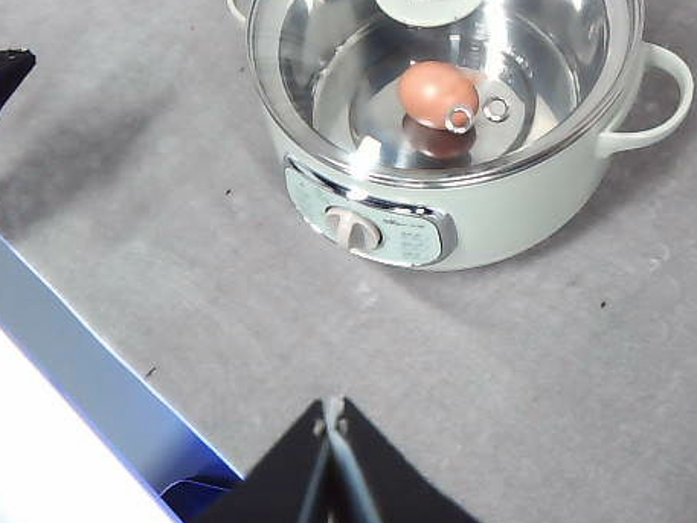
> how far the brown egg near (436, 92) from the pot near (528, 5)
9.4 cm
